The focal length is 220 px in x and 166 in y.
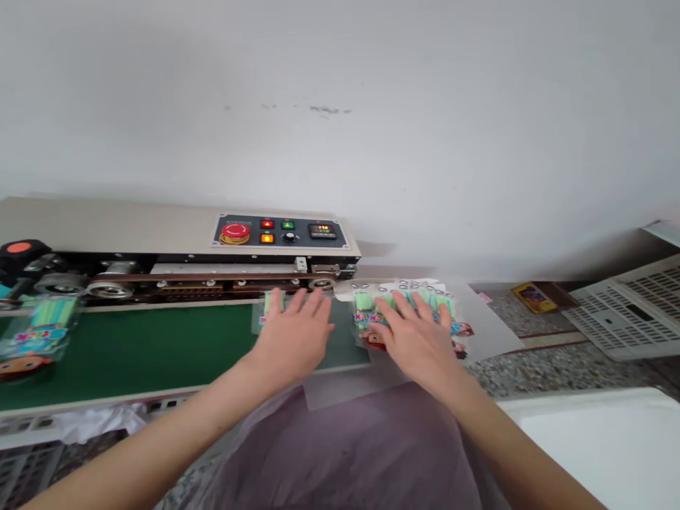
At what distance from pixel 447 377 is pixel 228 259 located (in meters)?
0.345

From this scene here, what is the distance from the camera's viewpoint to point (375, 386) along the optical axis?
307 millimetres

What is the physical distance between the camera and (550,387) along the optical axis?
97.8cm

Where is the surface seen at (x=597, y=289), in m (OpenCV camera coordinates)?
(1.357, 0.241, 1.262)

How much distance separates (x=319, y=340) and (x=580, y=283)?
1.840m

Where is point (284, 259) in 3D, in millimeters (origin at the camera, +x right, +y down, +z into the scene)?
(-94, 11, 367)

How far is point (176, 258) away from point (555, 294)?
6.201ft

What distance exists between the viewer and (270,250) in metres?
0.348

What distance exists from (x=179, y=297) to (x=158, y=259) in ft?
0.295

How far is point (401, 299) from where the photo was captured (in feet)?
1.207

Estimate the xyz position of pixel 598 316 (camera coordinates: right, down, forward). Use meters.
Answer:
(1.379, 0.438, 1.280)

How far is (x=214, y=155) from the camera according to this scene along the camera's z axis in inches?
18.02

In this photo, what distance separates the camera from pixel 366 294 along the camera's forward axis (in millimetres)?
412

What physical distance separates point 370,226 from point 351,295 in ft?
1.873

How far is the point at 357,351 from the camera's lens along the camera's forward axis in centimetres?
34.7

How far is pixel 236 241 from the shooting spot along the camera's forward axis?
1.127 ft

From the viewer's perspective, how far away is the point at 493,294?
1.346 metres
